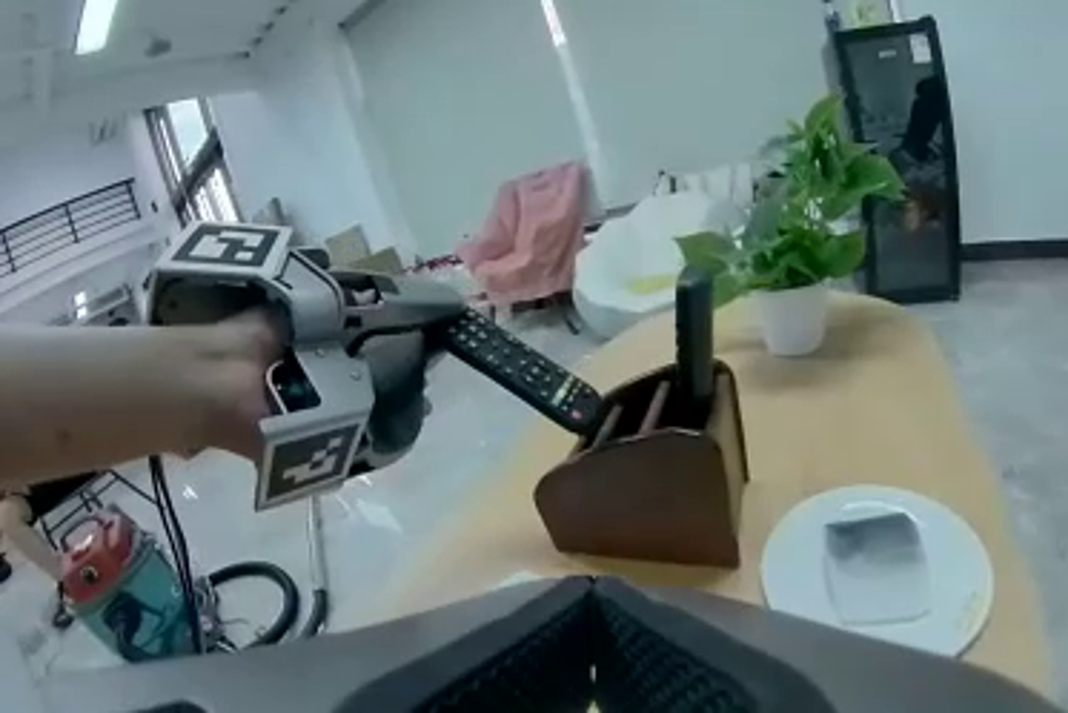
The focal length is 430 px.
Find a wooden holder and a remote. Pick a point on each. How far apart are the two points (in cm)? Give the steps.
Wooden holder: pixel (645, 493), depth: about 28.5 cm
Remote: pixel (485, 345), depth: about 30.7 cm
Difference in the image plane: about 15.2 cm
Depth difference = 30.7 - 28.5 = 2.2 cm
Distance = sqrt(difference in the image plane^2 + depth difference^2) = sqrt(15.2^2 + 2.2^2) = 15.4 cm
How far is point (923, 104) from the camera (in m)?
1.16
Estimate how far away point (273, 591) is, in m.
1.03
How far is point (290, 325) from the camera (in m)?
0.19
